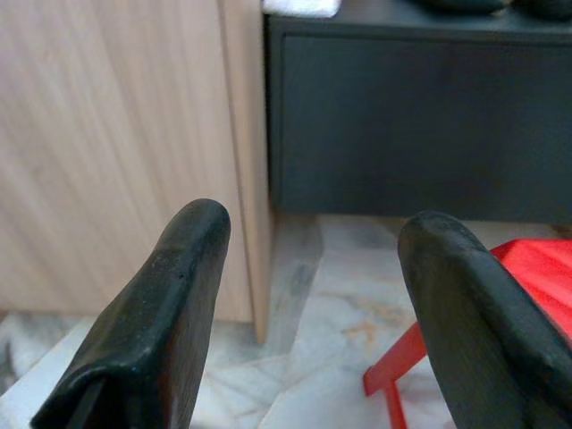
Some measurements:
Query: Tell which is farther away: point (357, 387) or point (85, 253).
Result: point (357, 387)
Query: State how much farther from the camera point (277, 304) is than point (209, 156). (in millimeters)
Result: 411
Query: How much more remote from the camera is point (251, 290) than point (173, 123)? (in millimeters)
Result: 218
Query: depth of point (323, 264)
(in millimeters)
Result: 872
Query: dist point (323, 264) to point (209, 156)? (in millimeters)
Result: 548
